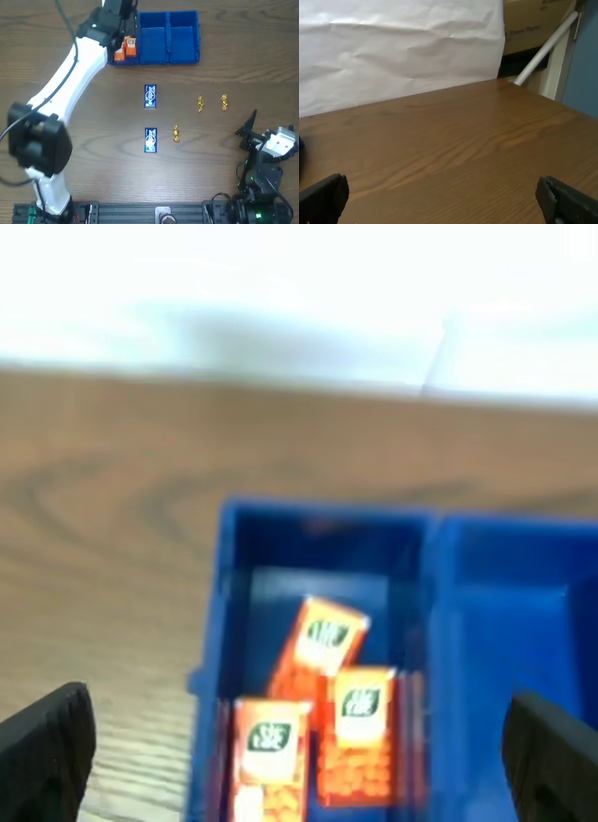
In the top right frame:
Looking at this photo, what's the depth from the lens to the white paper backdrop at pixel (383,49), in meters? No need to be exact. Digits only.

0.54

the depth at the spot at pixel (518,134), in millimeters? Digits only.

443

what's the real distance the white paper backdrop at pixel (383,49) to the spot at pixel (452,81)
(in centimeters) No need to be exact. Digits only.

24

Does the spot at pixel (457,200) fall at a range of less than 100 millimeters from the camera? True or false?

False

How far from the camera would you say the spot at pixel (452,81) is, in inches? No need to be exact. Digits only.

27

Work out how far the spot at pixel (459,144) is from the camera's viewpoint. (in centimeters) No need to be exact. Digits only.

42

